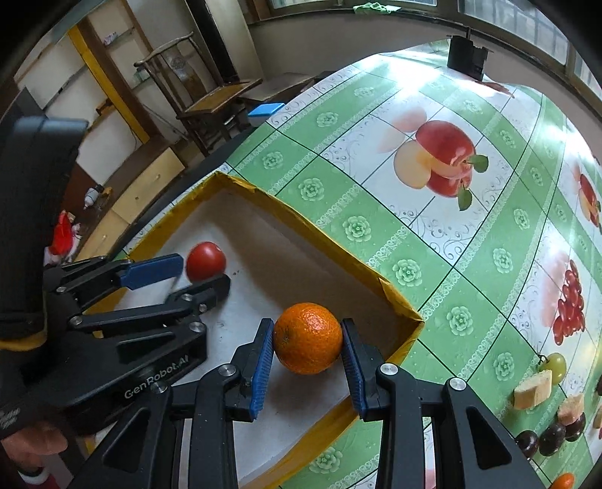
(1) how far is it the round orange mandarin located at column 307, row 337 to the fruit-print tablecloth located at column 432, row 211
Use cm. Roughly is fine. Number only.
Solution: 14
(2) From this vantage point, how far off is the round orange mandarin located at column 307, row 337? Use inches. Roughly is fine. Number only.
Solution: 4
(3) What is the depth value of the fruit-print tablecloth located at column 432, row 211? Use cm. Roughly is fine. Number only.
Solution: 16
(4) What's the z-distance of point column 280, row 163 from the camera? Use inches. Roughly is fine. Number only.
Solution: 8
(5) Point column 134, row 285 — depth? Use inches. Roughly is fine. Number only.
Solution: 5
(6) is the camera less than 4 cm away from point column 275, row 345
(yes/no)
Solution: no
